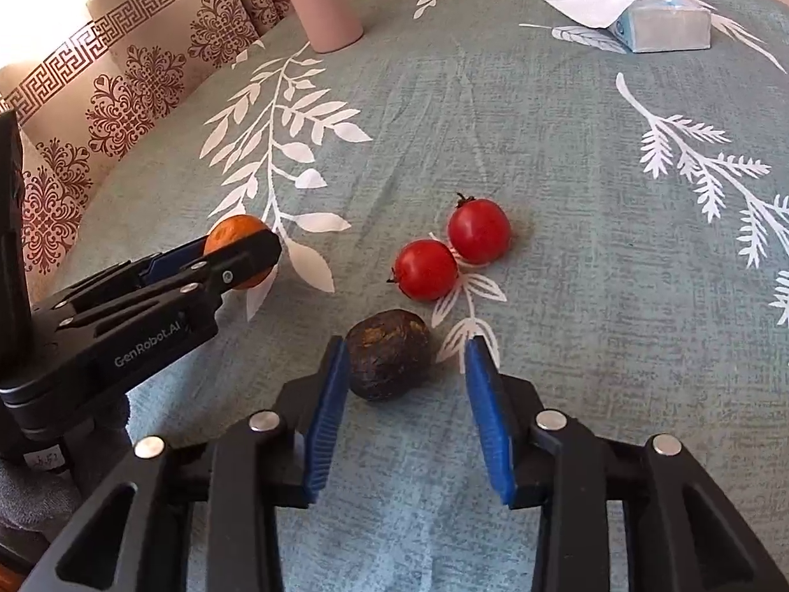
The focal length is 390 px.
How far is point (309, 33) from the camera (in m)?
0.399
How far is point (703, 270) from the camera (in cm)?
14.5
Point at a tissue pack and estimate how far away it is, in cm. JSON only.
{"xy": [668, 20], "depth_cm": 22.6}
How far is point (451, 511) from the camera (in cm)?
11.9
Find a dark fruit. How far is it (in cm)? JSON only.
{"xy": [388, 345], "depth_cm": 14.4}
